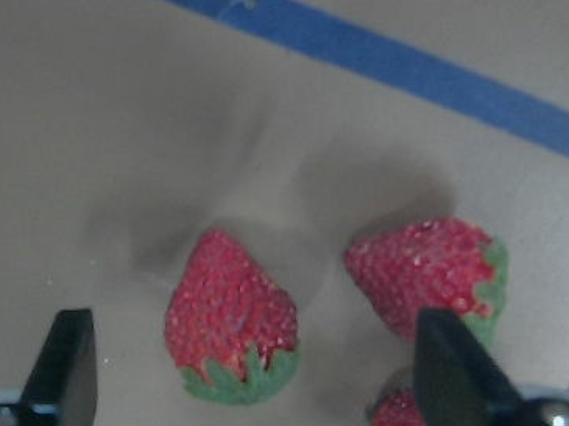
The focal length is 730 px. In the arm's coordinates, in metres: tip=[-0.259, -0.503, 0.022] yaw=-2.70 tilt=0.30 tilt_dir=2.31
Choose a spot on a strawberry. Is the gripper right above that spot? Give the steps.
Strawberry: at (229, 317)
Spot straight below the gripper: (254, 345)
Gap right in the picture ≈ -0.005 m
Gap up in the picture ≈ 0.006 m
Picture right, in the arm's axes = (cos(yaw), sin(yaw)) = (cos(-2.70), sin(-2.70)) = (-0.904, -0.427)
Picture up, in the arm's axes = (-sin(yaw), cos(yaw)) = (0.427, -0.904)
Move = gap right * picture right + gap up * picture up = -0.005 * (-0.904, -0.427) + 0.006 * (0.427, -0.904) = (0.007, -0.003) m
Target = tip + move = (-0.259, -0.503) + (0.007, -0.003) = (-0.252, -0.506) m
Length of the move = sqrt(0.007^2 + (-0.003)^2) = 0.008 m
Lined up (within 0.02 m)? 0.008 < 0.02, so yes
